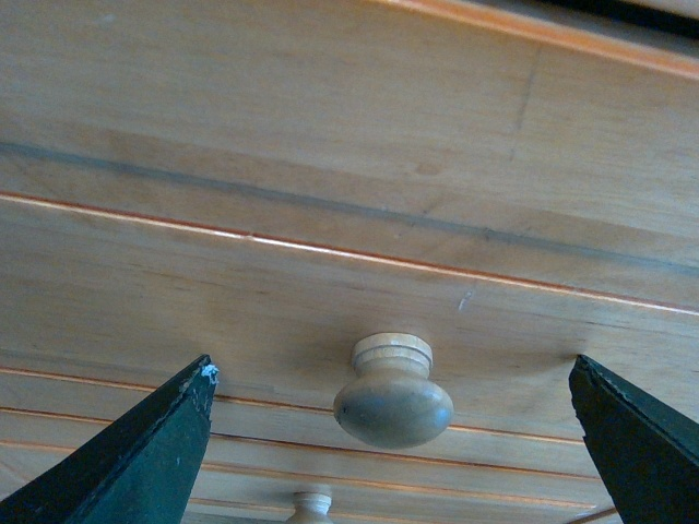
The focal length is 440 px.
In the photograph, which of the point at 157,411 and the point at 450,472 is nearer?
the point at 157,411

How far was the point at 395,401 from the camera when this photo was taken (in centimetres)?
8.5

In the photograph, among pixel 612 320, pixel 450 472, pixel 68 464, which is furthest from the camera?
pixel 450 472

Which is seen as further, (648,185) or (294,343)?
(294,343)

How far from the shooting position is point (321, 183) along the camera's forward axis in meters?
0.067

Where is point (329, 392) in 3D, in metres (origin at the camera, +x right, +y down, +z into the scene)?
(-0.006, 0.035, 0.121)

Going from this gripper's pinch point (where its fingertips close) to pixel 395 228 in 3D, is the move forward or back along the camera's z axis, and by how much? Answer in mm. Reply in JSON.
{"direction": "back", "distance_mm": 27}

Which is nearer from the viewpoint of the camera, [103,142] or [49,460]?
[103,142]

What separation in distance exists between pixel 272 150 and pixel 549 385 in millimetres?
92

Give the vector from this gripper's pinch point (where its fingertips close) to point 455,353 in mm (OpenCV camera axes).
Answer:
(17, -2, 1)

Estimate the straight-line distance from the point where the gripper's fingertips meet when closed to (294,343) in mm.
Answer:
22

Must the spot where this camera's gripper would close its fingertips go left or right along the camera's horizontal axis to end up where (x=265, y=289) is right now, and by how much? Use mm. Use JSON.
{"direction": "left", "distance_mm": 25}

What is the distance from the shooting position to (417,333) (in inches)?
3.77

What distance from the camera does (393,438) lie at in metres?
0.091

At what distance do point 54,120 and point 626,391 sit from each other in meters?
0.108

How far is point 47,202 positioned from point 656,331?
12.0 centimetres

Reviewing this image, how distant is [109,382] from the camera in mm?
124

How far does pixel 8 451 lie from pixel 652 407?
0.739ft

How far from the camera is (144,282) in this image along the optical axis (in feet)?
0.286

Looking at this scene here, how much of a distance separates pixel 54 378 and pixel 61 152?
8.7cm

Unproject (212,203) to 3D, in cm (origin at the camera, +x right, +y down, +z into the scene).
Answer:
(-2.3, -1.1, 7.2)

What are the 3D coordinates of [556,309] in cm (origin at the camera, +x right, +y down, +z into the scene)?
(4.1, 0.9, 8.7)

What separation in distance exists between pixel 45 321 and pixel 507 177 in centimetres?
10.5

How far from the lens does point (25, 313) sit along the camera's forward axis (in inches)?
3.89

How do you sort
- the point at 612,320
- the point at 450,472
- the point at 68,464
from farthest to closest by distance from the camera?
the point at 450,472, the point at 612,320, the point at 68,464

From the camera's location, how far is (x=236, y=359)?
10.9 centimetres

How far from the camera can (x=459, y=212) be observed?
70 millimetres
